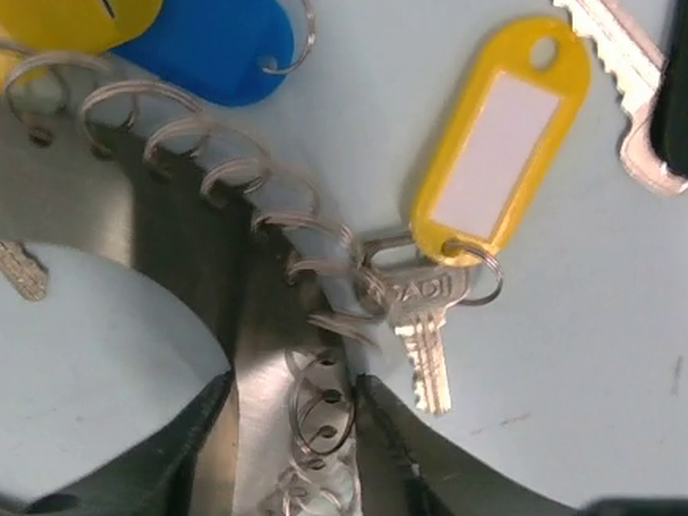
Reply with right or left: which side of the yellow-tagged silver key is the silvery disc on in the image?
left

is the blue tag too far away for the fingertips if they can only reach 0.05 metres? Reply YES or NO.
YES

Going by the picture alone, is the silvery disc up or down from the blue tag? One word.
down

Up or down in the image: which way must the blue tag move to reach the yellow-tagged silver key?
down

